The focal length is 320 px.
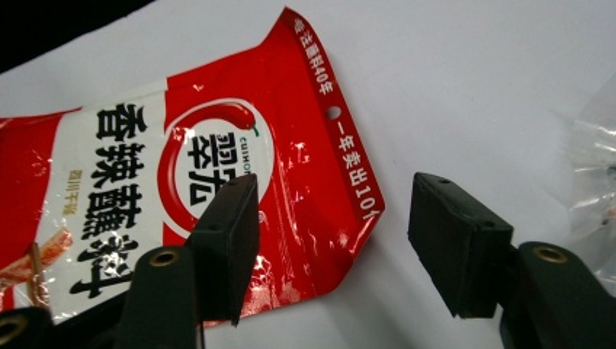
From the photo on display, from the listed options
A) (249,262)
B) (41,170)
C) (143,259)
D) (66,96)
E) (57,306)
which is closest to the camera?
(143,259)

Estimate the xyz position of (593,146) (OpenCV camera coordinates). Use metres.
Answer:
(0.120, -0.012, 0.132)

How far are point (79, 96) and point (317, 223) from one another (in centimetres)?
20.1

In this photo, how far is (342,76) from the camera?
7.28 inches

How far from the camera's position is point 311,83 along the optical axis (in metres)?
0.170

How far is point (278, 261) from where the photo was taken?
5.11 inches

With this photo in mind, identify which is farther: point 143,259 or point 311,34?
point 311,34

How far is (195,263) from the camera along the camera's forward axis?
68 millimetres

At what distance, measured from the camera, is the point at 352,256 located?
0.117 m

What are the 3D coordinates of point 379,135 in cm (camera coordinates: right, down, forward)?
(3.6, -1.9, 15.8)

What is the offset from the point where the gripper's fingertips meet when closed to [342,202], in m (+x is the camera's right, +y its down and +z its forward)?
(0.006, 0.005, 0.019)

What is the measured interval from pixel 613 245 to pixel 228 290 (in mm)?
123

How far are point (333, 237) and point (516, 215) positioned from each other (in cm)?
7.4

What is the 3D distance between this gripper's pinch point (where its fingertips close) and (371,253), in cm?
3.4

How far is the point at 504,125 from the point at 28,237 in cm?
22.9

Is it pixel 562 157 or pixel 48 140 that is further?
pixel 48 140

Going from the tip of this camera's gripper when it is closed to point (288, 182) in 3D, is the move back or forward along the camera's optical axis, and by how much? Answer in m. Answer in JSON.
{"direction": "forward", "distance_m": 0.034}

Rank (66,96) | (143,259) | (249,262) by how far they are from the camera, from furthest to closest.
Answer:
(66,96) → (249,262) → (143,259)

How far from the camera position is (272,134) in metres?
0.164

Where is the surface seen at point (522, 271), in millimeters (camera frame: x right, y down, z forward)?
(42, 19, 61)

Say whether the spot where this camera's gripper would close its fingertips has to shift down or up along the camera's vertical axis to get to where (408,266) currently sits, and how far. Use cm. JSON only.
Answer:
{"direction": "down", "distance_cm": 2.9}

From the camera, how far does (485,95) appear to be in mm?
160

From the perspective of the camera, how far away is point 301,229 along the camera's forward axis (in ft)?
0.438

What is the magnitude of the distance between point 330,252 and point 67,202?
13.4cm

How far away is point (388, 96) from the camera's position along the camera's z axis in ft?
0.559

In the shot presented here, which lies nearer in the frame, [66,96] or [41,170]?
[41,170]

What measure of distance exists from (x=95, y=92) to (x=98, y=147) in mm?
69
